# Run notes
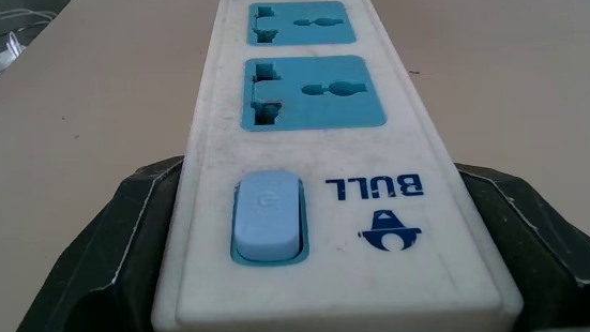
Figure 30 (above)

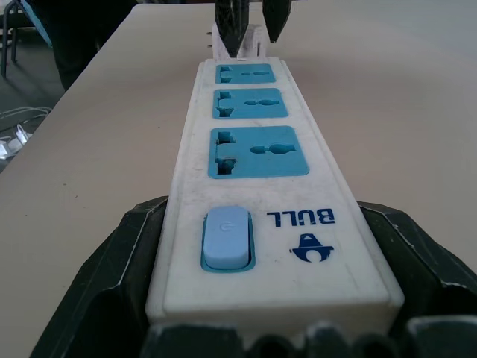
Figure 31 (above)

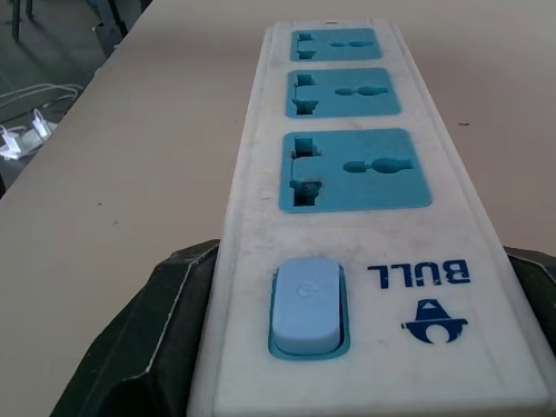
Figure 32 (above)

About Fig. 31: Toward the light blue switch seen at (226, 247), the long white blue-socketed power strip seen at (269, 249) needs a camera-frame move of 1.0 cm left, 0.1 cm up and 0.4 cm back.
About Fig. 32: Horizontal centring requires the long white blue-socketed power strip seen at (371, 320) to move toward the left.
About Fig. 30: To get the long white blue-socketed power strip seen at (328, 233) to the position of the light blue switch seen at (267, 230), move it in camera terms 1.0 cm left, 0.1 cm up and 0.4 cm back.
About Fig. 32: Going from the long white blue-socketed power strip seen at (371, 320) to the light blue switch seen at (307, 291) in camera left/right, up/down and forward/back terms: 1.0 cm left, 0.5 cm up and 0.0 cm forward.
